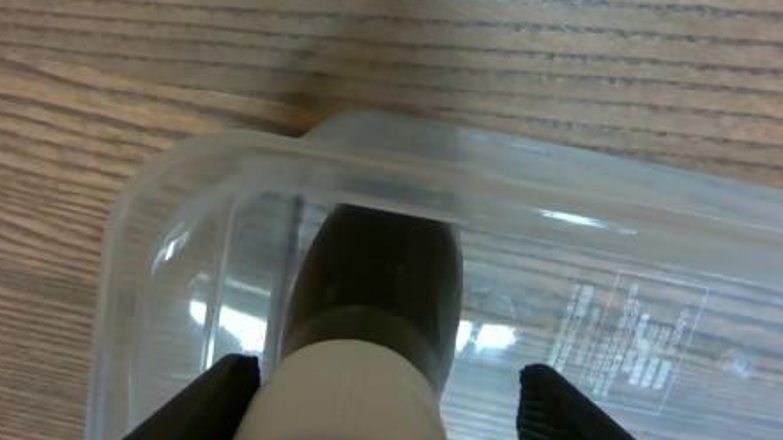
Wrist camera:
What's the distance to the container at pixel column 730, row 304 from the camera position (cm)?
18.2 cm

Looking at the image, is the container situated on the gripper's left or right?
Right

